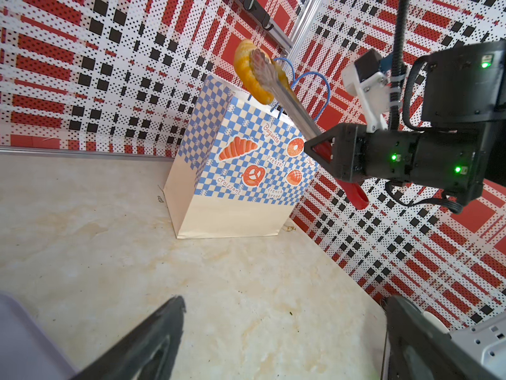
What's the left-right separation from the fingertips to the bag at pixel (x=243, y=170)? Answer in m.
0.075 to the left
What distance separates the bag from the camera? Answer in m.
0.415
